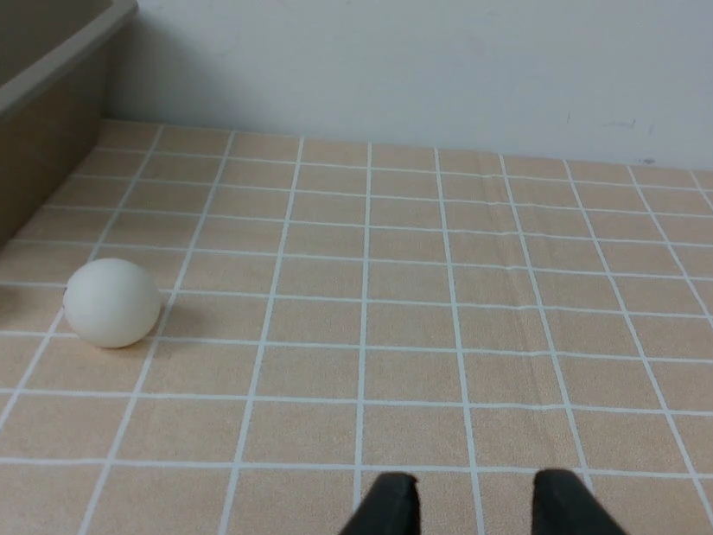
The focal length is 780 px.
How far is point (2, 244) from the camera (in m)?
0.41
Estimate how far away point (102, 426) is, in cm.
32.1
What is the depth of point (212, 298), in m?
0.40
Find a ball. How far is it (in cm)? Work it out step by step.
Location: (111, 296)
Edge pixels: (97, 346), (126, 261)
Size in the image = √((126 - 97)² + (346 - 261)²) = 90 px
Real size ≈ 4.0 cm
Depth = focal length × real size / size in the image = 780 × 4.0 / 90 = 34.7 cm
